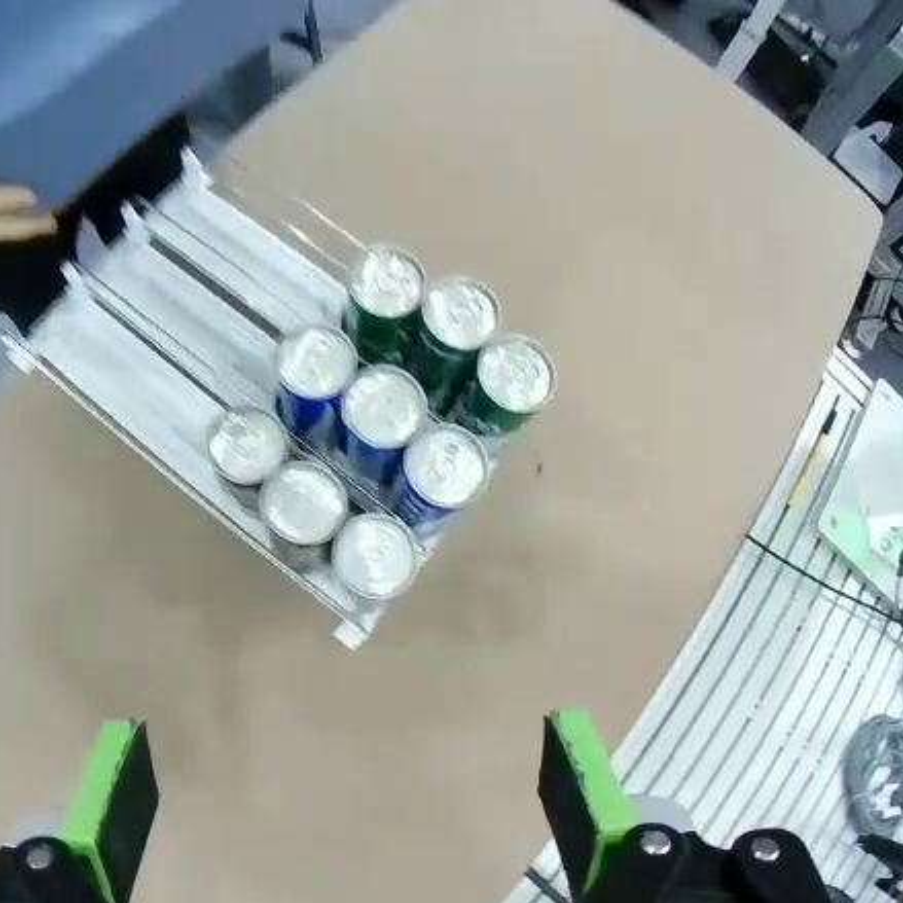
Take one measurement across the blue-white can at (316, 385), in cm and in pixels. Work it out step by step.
Real size ≈ 4.1 cm
Edge pixels: (279, 384), (344, 387)
Apparent size = sqrt((344 - 279)^2 + (387 - 384)^2) = 65 px
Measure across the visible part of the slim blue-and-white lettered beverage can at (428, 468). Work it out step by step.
Real size ≈ 4.8 cm
Edge pixels: (409, 449), (464, 504)
Apparent size = sqrt((464 - 409)^2 + (504 - 449)^2) = 78 px
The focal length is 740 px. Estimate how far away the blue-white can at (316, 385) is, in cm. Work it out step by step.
Depth = focal length * real size / apparent size = 740 * 4.1 / 65 = 46.7 cm
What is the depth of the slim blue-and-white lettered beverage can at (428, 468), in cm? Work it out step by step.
Depth = focal length * real size / apparent size = 740 * 4.8 / 78 = 45.5 cm
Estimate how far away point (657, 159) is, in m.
0.672
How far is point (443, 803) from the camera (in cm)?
54.3
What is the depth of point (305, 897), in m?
0.523
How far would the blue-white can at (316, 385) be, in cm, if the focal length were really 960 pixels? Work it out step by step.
Depth = focal length * real size / apparent size = 960 * 4.1 / 65 = 60.6 cm
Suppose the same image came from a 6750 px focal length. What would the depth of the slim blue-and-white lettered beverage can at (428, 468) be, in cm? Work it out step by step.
Depth = focal length * real size / apparent size = 6750 * 4.8 / 78 = 415.4 cm
